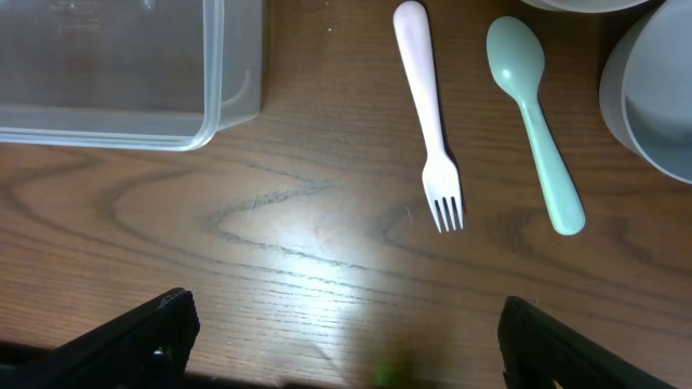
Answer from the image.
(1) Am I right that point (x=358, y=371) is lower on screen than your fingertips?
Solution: yes
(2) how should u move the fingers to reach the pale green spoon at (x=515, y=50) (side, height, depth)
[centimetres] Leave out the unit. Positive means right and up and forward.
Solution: 11.0, 6.2, 17.2
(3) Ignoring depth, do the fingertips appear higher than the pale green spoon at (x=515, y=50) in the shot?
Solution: no
